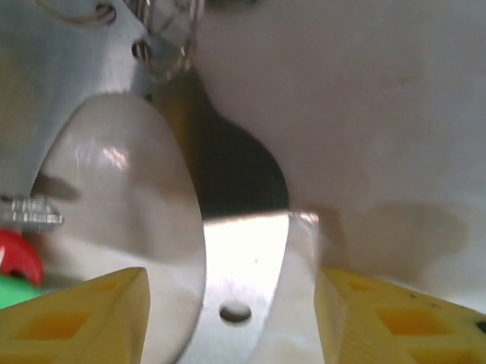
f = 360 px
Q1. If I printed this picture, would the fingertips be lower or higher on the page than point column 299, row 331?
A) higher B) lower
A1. A)

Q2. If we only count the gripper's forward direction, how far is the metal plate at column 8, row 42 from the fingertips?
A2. 1.4 cm

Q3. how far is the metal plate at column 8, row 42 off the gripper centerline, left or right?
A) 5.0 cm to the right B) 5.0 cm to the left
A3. B)

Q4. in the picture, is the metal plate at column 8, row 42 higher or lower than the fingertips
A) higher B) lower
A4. A)

